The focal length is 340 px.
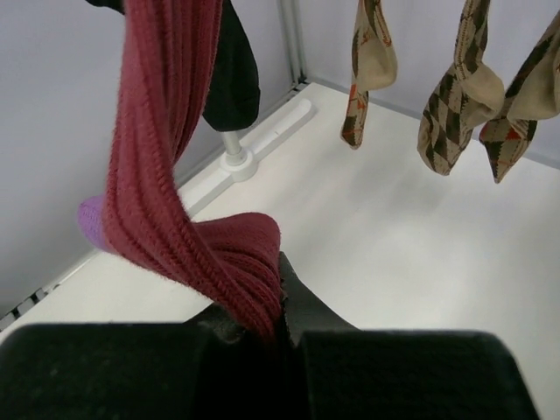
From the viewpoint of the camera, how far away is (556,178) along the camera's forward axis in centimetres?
47.4

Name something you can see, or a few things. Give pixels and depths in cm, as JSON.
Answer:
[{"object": "black sock", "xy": [233, 70], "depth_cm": 29.0}]

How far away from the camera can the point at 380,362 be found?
0.032 meters

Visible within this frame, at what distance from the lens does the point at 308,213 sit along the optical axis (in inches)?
19.95

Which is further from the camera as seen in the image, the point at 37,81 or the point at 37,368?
the point at 37,81

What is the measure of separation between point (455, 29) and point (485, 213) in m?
0.267

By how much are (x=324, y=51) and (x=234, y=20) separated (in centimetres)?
47.4

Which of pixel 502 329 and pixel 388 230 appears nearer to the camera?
pixel 502 329

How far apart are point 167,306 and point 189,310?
0.032 m

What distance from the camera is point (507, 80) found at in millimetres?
483

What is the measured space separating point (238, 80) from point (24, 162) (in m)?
0.351

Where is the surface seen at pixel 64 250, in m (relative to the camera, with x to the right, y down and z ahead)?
(-0.355, 0.062, 0.559)

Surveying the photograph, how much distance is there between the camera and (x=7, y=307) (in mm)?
522

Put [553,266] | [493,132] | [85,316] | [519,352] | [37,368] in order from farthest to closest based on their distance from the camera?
[85,316]
[553,266]
[519,352]
[493,132]
[37,368]

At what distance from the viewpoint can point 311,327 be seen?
7.5cm

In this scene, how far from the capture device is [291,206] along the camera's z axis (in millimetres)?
520

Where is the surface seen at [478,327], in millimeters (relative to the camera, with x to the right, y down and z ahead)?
(218, 126, 372)

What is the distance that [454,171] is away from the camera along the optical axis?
51.0cm
